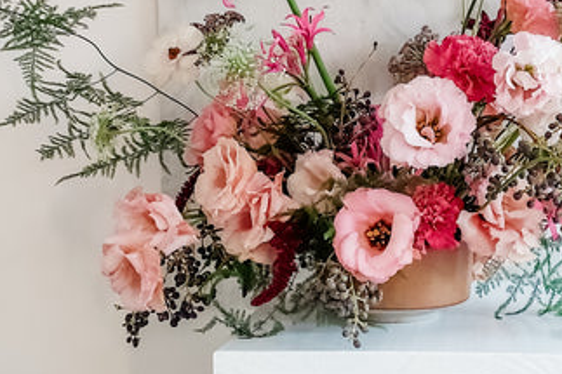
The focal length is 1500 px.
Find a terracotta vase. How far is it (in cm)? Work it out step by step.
Location: (428, 284)
Opposite edges: (373, 312), (472, 263)
Apparent span = √((472 - 373)² + (312 - 263)²) = 110 px
True span ≈ 8.2 cm
Distance = focal length · true span / apparent span = 1500 · 8.2 / 110 = 111.8 cm
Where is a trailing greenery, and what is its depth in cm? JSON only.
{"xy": [65, 87], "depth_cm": 129.7}
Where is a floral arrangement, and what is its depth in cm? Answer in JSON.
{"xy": [425, 141], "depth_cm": 105.0}
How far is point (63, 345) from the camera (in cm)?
131.8
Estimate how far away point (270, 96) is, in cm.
111.8
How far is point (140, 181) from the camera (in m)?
1.30
